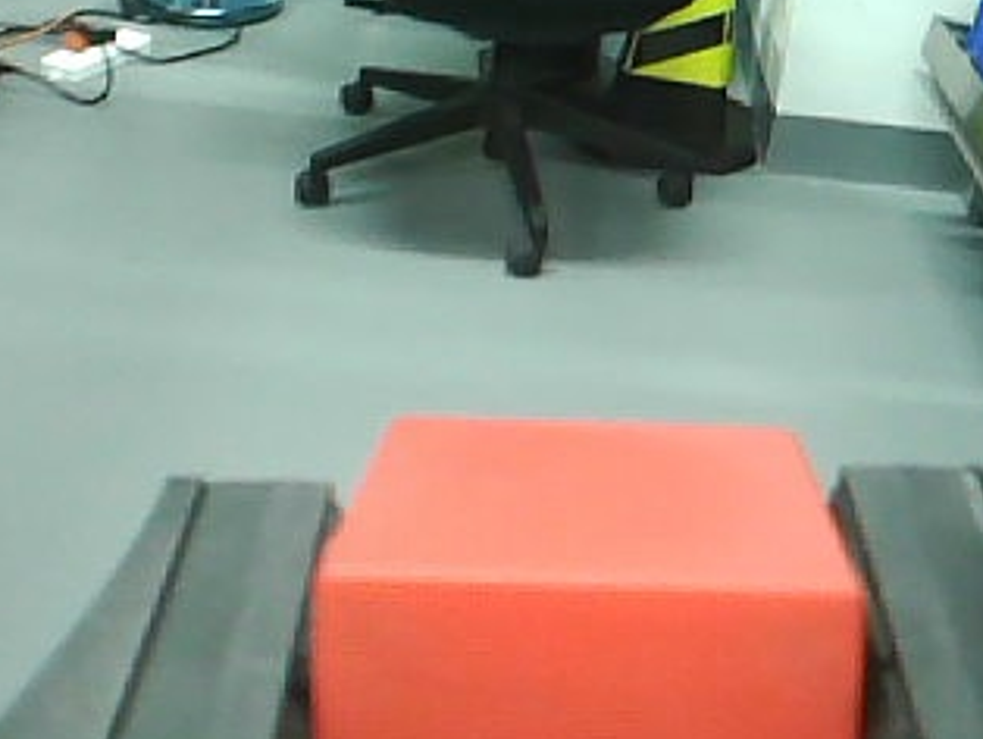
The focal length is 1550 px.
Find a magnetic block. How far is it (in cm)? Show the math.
Position in the image: (590, 646)
Edge pixels: (314, 688), (859, 688)
Size in the image = 859 - 314 = 545 px
Real size ≈ 3.2 cm
Distance from the camera = focal length * real size / size in the image = 1550 * 3.2 / 545 = 9.1 cm
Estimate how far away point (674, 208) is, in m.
2.483
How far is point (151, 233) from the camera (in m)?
2.230
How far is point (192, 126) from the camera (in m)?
2.583
